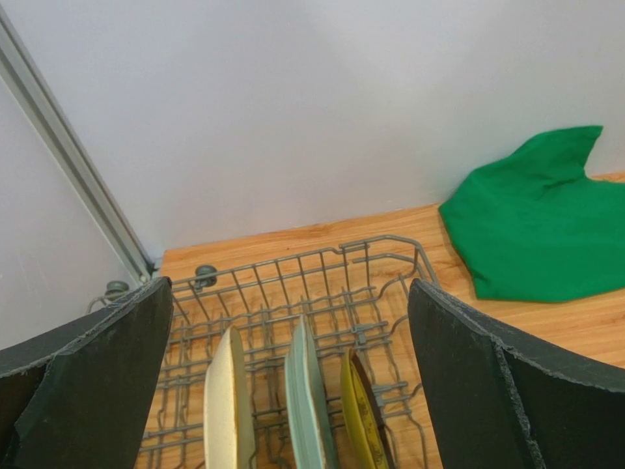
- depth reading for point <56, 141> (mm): 547
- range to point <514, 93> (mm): 594
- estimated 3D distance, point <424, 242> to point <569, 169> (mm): 249
